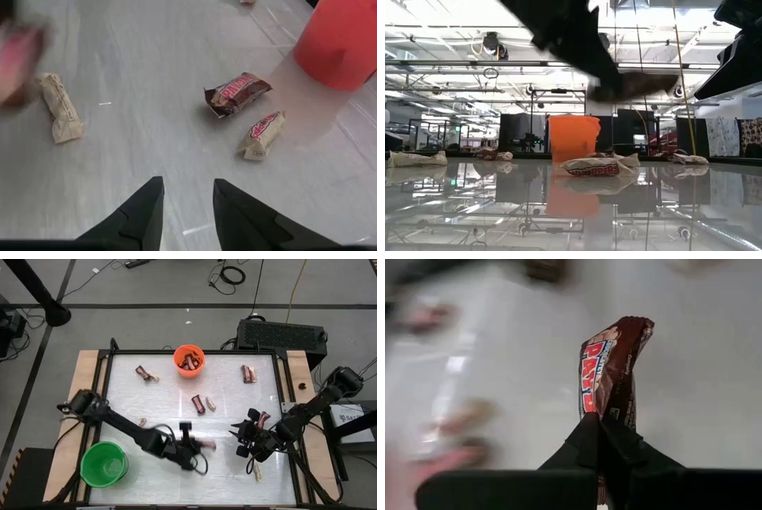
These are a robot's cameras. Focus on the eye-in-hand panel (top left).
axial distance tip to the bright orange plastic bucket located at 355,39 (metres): 0.220
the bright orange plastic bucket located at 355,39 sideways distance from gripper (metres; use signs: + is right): +0.206
